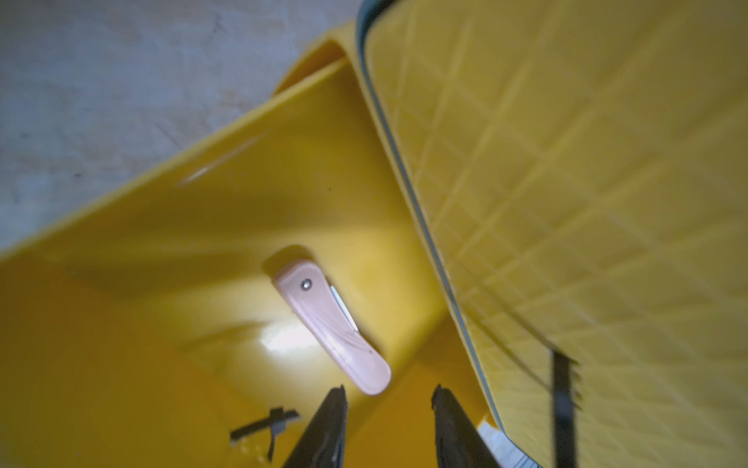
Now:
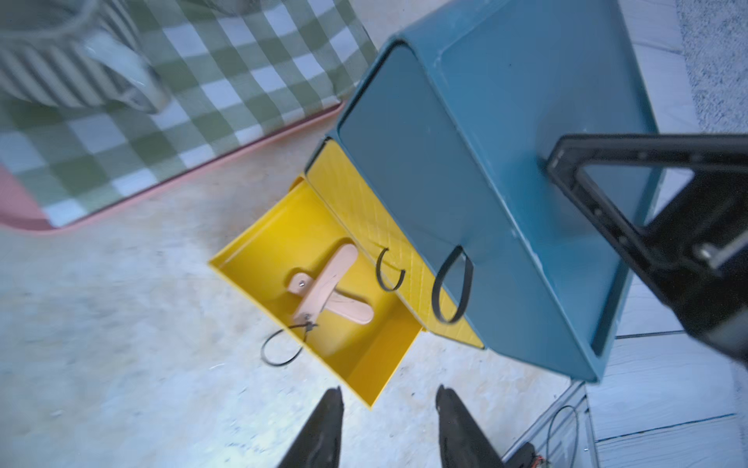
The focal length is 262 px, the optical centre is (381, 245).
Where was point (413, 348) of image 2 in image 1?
hidden
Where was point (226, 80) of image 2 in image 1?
out of view
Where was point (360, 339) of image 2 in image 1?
[368, 398]
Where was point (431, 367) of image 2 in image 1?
hidden
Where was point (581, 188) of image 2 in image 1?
moved
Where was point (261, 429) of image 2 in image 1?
out of view
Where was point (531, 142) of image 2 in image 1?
moved
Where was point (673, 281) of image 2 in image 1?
moved
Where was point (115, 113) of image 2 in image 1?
out of view
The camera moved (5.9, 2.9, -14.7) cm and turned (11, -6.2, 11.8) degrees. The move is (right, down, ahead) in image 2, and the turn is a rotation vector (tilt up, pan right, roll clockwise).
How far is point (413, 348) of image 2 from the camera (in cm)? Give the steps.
Match in image 1: hidden, so can't triangulate
Depth ≈ 35.1 cm
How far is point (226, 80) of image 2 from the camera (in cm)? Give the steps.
Match in image 1: out of view, so can't triangulate
Depth ≈ 24.1 cm
